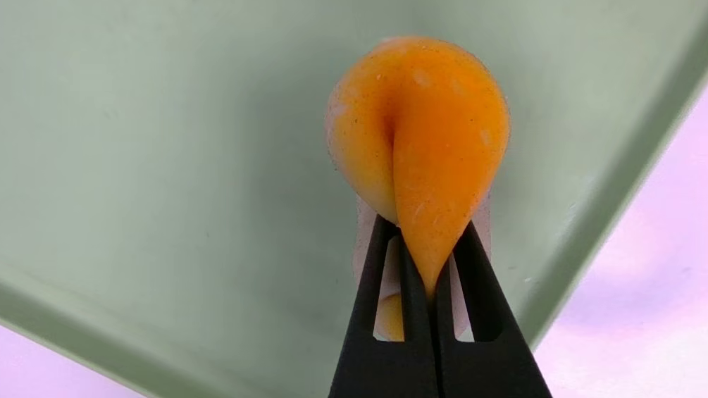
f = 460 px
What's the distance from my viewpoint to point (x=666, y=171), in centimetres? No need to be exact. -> 16 centimetres
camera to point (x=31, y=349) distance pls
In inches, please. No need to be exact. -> 8 inches
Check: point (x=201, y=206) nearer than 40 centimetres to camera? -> Yes
